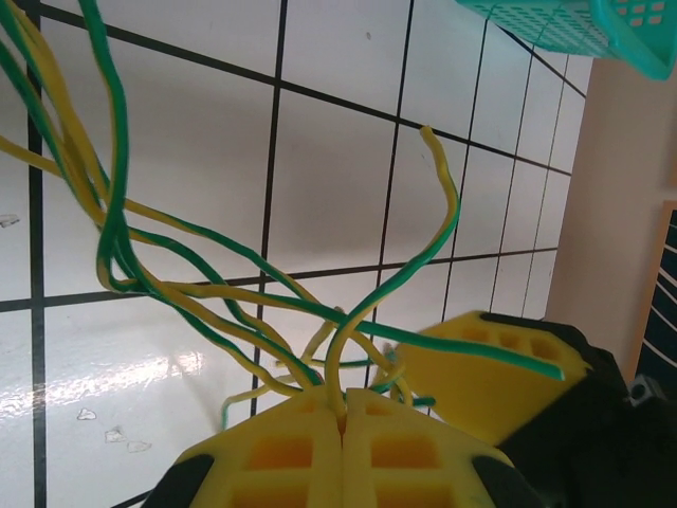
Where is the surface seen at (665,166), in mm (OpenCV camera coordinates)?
(425, -116, 535)

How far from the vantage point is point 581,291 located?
1.989ft

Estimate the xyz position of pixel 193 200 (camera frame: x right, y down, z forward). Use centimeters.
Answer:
(-6.4, -2.5, 18.6)

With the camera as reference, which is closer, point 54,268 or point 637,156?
point 54,268

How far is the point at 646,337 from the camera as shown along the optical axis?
1.828 ft

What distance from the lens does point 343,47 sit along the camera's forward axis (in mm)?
231

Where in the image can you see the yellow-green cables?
(212, 275)

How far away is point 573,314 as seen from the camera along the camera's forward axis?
2.018 ft

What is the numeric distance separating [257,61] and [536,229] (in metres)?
0.419

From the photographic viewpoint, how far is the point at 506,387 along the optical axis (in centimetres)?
14.8

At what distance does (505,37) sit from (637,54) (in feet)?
0.375

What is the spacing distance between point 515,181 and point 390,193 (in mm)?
209

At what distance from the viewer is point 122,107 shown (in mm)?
156

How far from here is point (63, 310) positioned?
158 mm

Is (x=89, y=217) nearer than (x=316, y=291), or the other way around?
(x=89, y=217)

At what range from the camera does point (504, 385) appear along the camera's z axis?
148 millimetres

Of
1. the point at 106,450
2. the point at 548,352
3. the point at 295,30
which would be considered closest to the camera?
the point at 548,352

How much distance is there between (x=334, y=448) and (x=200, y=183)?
0.488 ft
